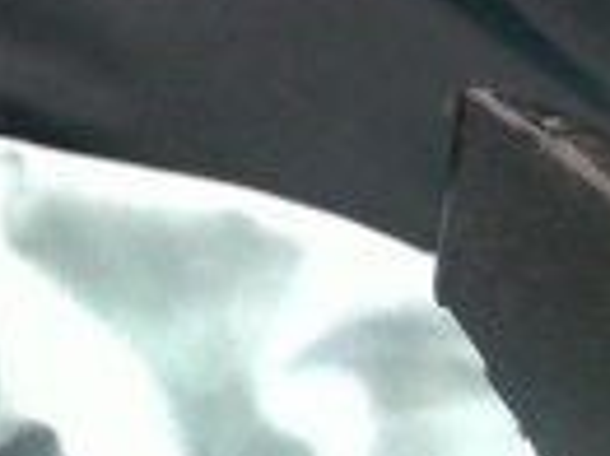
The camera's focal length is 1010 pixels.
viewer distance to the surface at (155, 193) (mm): 157
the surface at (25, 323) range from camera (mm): 146
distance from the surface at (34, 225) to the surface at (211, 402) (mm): 39
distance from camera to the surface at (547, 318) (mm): 96
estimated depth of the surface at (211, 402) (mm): 160
